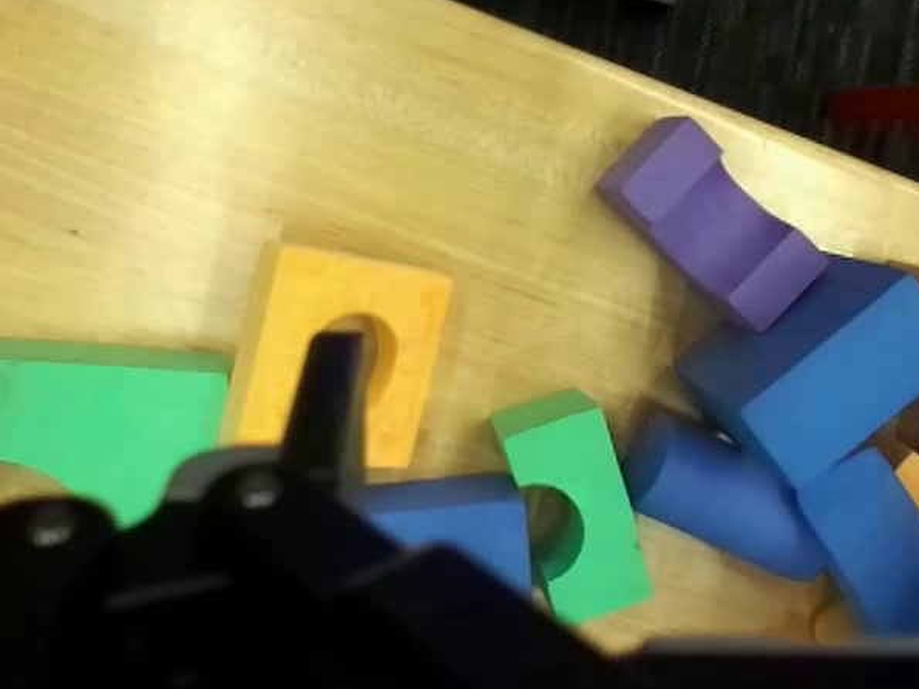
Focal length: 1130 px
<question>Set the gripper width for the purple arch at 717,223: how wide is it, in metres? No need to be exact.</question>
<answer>0.04 m</answer>
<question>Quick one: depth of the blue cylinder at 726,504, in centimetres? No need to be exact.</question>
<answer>42 cm</answer>
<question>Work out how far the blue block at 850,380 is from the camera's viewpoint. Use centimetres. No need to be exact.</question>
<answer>38 cm</answer>
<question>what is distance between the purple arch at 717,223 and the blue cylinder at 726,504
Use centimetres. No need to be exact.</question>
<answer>10 cm</answer>
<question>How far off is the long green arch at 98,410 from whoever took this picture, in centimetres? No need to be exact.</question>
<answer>40 cm</answer>
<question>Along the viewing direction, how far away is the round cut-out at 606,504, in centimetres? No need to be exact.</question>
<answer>42 cm</answer>
